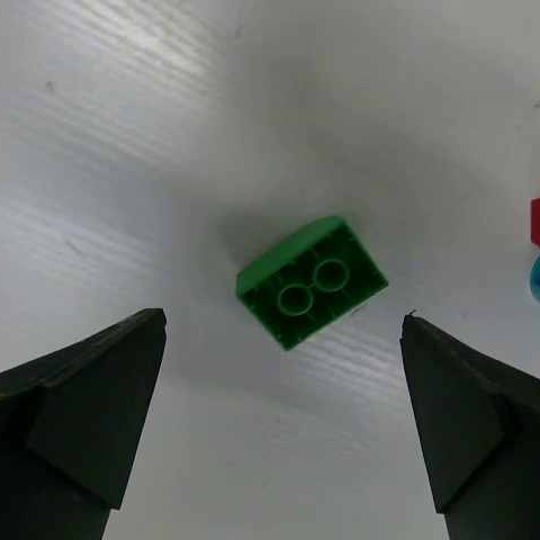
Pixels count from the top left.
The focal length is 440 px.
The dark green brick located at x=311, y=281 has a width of 4.6 cm.
